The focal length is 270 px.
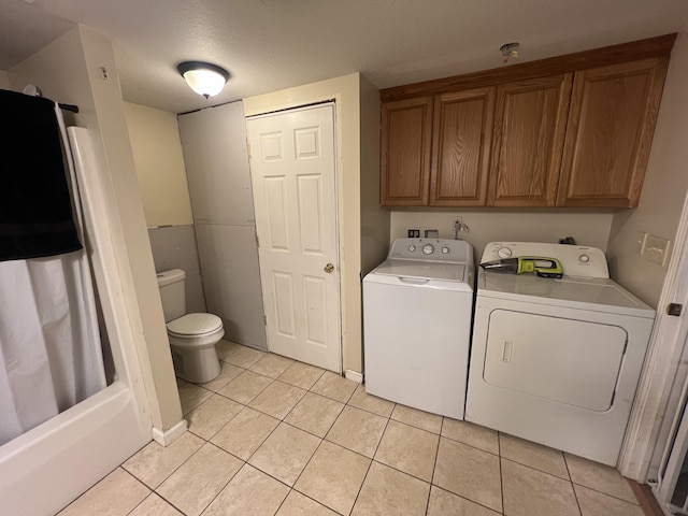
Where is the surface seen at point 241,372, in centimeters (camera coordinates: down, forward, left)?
(96, 227, 86)

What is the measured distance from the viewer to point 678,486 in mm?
1235

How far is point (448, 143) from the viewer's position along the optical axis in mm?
1830

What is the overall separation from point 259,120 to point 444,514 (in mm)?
2585

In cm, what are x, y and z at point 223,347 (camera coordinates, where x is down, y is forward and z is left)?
(88, 263, 118)

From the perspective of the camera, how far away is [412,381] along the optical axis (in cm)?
178

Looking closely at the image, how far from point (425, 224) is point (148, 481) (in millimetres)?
2377

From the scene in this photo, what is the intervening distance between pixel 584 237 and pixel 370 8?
190 centimetres

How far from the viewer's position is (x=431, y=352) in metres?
1.68

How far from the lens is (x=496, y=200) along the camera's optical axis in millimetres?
1792

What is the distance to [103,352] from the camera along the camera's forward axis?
1611mm

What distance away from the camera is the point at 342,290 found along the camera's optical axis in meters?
2.03

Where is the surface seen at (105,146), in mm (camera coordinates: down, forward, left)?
(-515, 1247, 1102)

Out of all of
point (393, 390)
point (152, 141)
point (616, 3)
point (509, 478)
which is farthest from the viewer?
point (152, 141)

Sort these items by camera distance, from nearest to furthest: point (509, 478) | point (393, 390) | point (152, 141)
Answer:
point (509, 478) → point (393, 390) → point (152, 141)

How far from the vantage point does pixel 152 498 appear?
4.35ft

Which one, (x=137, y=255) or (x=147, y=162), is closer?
(x=137, y=255)

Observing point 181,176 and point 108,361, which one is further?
point 181,176

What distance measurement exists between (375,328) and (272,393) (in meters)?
0.94

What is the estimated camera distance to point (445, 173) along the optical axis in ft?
6.18

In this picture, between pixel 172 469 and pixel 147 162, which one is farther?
pixel 147 162

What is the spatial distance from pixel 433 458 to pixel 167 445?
5.11 ft

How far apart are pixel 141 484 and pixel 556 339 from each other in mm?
2261
